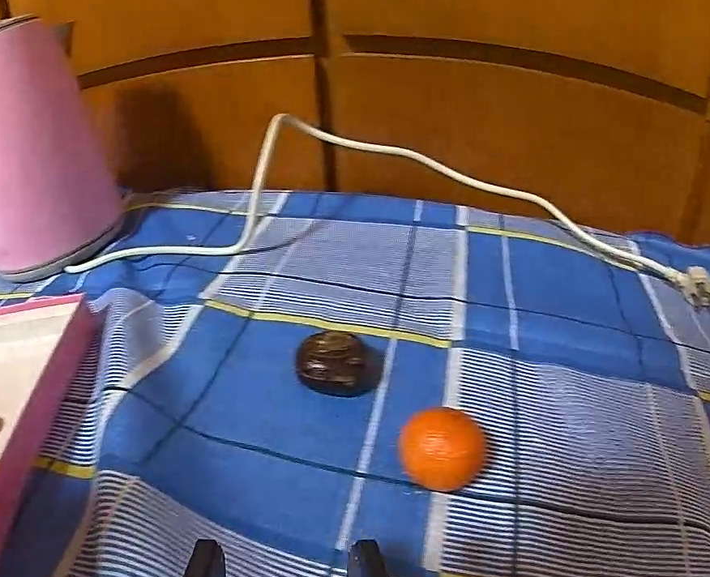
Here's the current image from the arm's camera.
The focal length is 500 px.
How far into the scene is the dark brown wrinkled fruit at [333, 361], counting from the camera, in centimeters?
26.7 cm.
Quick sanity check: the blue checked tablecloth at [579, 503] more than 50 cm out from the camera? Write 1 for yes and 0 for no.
0
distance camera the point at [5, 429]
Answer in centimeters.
23.8 cm.
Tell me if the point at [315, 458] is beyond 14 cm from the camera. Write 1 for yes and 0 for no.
1
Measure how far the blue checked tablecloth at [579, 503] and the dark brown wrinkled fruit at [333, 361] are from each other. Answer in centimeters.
14.9 cm.
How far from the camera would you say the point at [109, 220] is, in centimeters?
42.7 cm.
